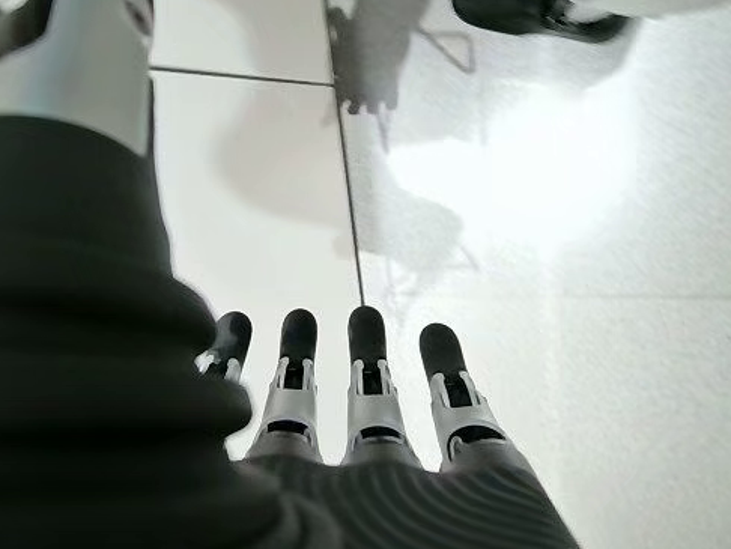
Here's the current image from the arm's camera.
As seen in the photo, which lies farther from the camera: the surface at column 309, row 295 or the surface at column 667, row 109? Answer in a sentence.

I'd go with the surface at column 667, row 109.

How far is the surface at column 343, row 72 located from the surface at column 340, row 45? A rough figure will do. Tell me briefly.

3 cm

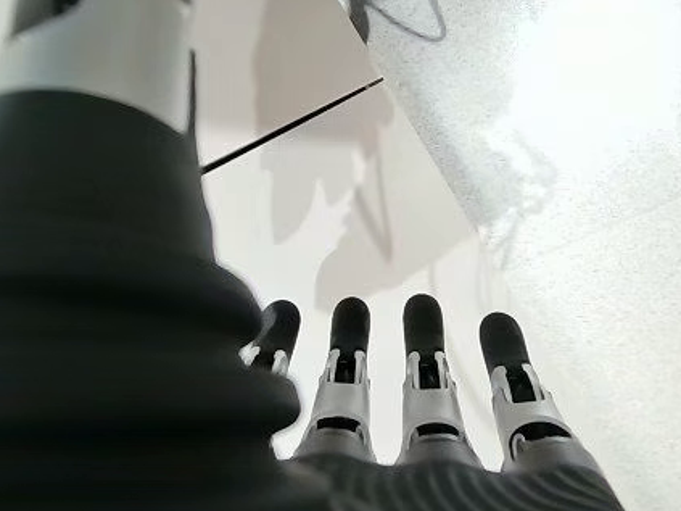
How far is the surface at column 604, row 218 located from the surface at column 625, row 368? A rough figure will do. Tell me briefly.

19 cm

